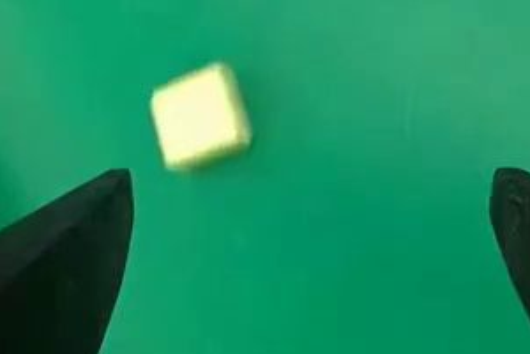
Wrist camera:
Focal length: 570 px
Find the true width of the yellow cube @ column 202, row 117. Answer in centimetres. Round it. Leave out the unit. 4
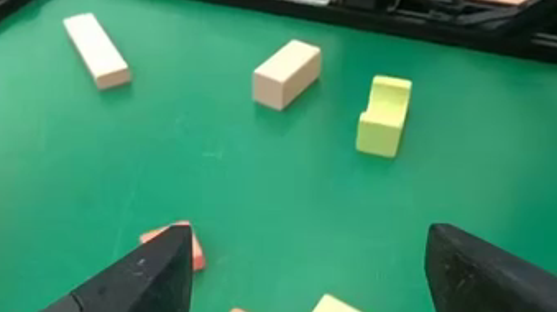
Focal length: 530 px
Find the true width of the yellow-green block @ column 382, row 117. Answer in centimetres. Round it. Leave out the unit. 3
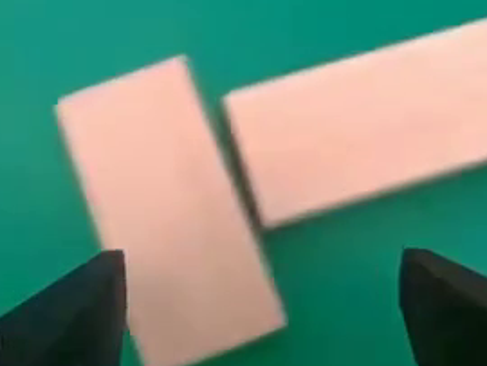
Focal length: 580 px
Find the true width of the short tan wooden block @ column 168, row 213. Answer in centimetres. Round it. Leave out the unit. 3
